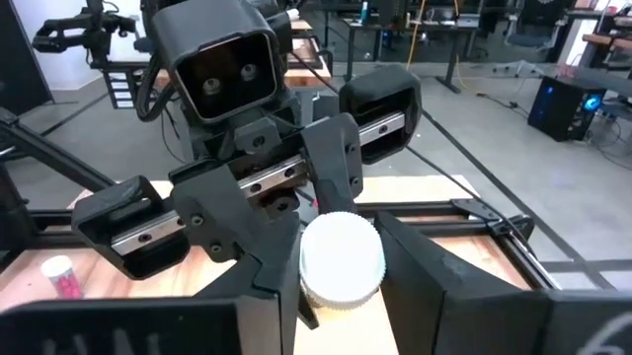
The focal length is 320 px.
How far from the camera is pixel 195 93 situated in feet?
0.460

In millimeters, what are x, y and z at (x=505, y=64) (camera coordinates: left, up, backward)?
(-2436, 1398, -4031)

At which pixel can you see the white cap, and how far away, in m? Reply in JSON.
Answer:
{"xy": [341, 258], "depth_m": 0.088}

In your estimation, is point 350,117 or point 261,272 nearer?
point 261,272

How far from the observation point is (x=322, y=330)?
372mm

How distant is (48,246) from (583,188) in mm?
2663

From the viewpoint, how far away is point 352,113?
181 mm

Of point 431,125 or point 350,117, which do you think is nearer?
point 350,117

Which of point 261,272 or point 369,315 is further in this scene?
point 369,315

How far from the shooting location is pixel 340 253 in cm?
8.9

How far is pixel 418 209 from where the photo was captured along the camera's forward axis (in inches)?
21.29

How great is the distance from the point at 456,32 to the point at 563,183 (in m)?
2.165

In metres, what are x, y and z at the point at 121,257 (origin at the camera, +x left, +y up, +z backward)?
(0.095, -0.042, -0.159)

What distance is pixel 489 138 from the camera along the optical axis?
269.9cm

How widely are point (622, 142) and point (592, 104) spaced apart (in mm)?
493

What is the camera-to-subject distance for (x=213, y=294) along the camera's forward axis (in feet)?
0.190

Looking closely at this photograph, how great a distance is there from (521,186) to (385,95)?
231.7 centimetres

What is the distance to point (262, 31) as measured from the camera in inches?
5.23
